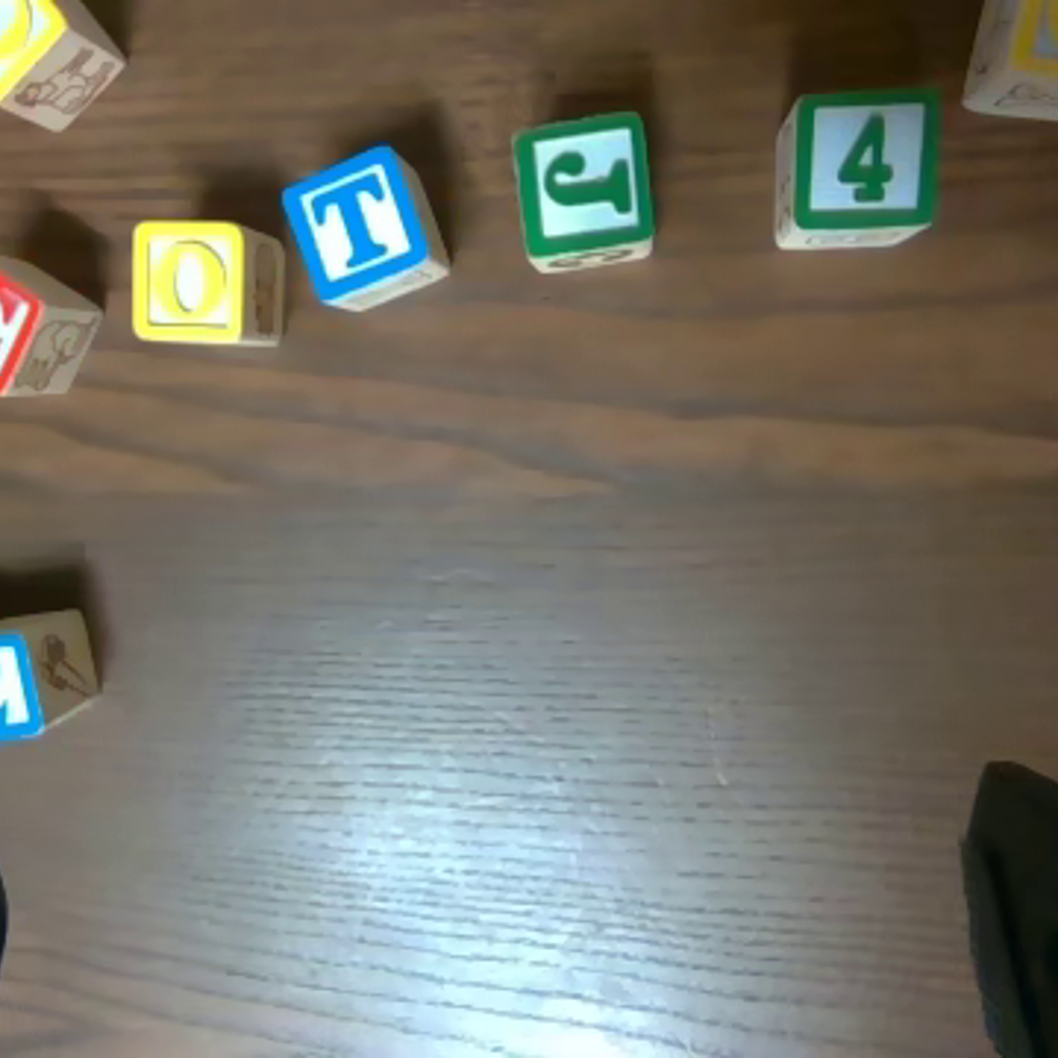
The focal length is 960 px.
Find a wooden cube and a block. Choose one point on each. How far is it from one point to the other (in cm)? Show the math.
Wooden cube: at (13, 324), depth ≈ 25.2 cm
Block: at (360, 216), depth ≈ 23.2 cm
Offset across the image ≈ 9.7 cm
Depth offset = 25.2 − 23.2 = 2.0 cm
Straight-line distance = √(offset across the image² + depth offset²) = √(9.7² + 2.0²) = 9.9 cm
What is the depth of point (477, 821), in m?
0.280
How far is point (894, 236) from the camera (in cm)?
22.5
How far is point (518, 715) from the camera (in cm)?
27.3
